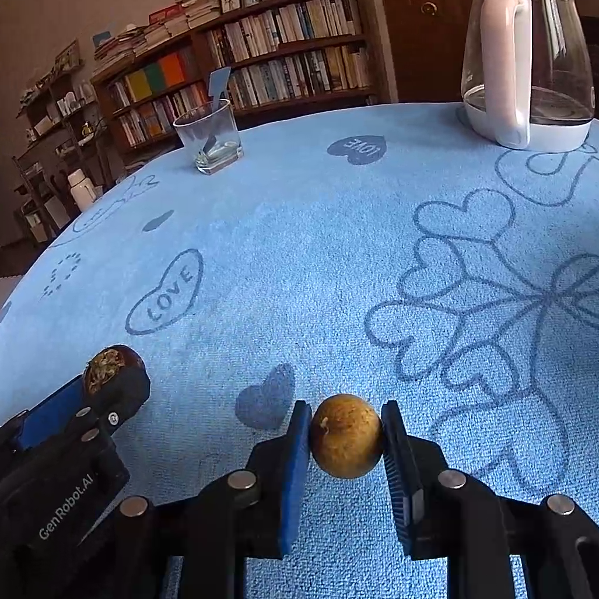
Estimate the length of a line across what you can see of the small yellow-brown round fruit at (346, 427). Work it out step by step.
True span ≈ 2.8 cm
Endpoints: (346, 393), (346, 479)
Apparent span = 479 - 393 = 86 px
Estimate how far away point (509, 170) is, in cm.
26.4
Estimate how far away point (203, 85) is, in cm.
144.7
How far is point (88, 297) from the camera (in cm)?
26.0
